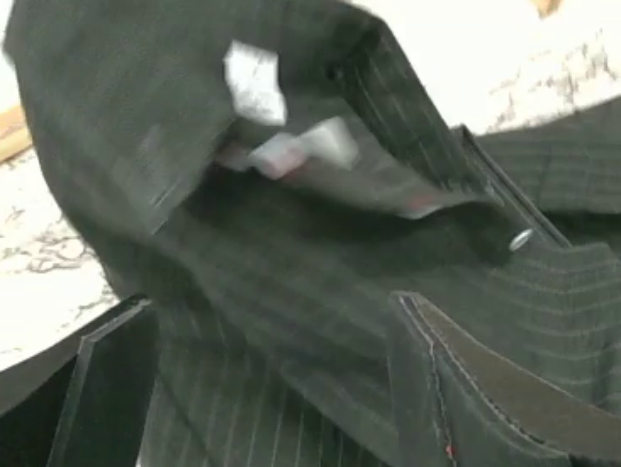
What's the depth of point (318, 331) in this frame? 11.1in
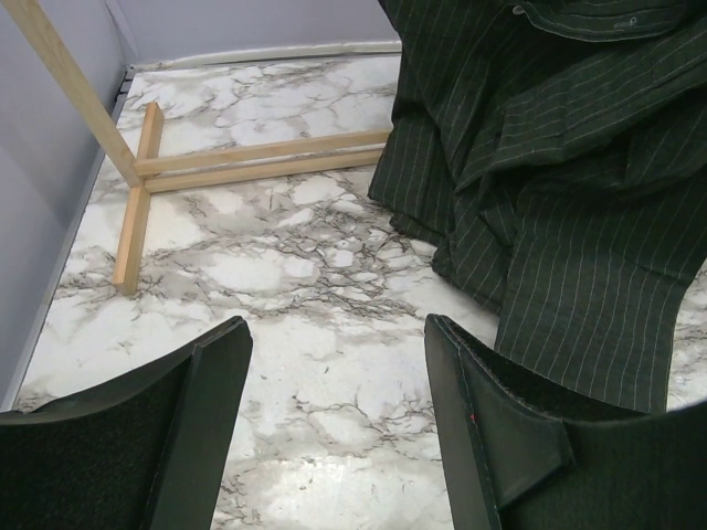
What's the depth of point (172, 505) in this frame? 3.4in
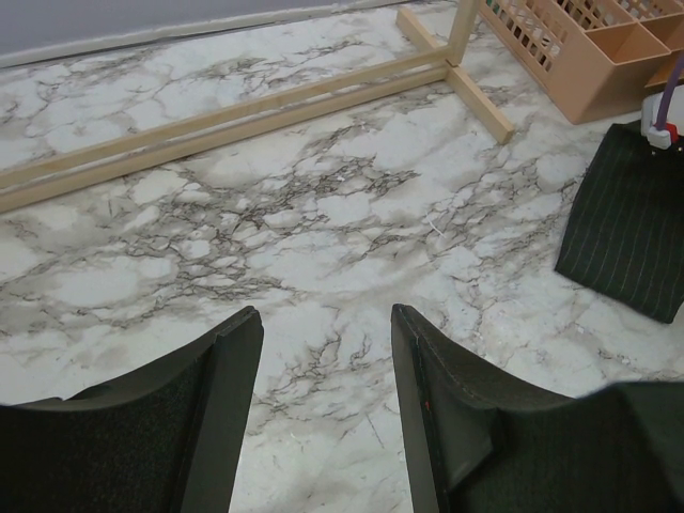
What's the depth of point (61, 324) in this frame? 14.8in
